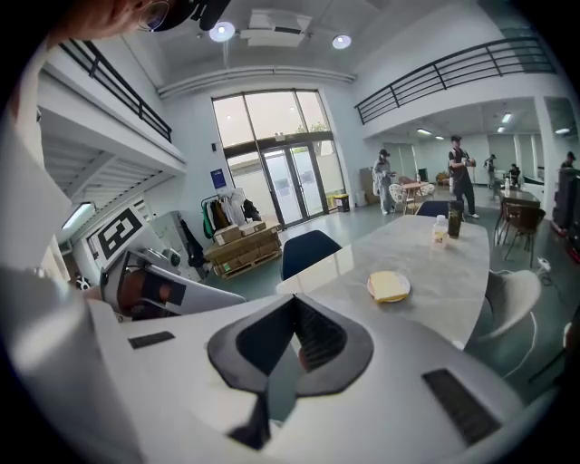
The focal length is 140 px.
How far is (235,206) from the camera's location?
3058 mm

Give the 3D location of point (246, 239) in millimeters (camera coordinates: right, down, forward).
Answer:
(-819, 185, 2257)

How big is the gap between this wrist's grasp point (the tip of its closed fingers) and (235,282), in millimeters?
2447

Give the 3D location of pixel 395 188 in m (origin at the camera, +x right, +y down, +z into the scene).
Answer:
(1.815, -0.739, 2.099)

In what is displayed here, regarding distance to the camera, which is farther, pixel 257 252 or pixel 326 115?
pixel 326 115

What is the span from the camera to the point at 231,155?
10.647 ft

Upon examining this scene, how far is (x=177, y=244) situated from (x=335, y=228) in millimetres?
3775

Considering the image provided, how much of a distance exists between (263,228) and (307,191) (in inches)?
89.45

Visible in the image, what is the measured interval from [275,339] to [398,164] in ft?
20.364

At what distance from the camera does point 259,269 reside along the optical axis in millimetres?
2359

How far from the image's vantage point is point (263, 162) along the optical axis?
357.6cm

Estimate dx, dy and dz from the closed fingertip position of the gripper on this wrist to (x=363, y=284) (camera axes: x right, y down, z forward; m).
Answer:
(0.269, 0.158, 0.364)

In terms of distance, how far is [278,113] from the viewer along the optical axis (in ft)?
11.119

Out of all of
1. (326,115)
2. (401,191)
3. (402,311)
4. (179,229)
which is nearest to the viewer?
(402,311)

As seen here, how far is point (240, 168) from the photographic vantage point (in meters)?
3.425

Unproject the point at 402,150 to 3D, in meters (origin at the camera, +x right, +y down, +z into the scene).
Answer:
(4.096, -2.969, 3.989)

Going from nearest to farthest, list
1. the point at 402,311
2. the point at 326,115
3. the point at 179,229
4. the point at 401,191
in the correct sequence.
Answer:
the point at 402,311
the point at 401,191
the point at 179,229
the point at 326,115

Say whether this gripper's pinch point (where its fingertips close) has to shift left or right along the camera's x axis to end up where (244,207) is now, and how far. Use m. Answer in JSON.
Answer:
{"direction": "left", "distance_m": 1.228}

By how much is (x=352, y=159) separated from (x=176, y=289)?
4984mm

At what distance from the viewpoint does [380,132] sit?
3.468 metres

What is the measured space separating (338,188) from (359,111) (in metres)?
2.987

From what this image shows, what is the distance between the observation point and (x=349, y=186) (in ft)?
13.696

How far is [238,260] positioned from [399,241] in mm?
2308

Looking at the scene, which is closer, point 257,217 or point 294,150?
point 257,217

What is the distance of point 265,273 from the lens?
2.192m

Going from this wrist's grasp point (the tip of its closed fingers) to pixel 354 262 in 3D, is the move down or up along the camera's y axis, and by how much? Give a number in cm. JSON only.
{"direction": "down", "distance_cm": 10.6}

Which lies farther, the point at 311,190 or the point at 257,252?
the point at 311,190
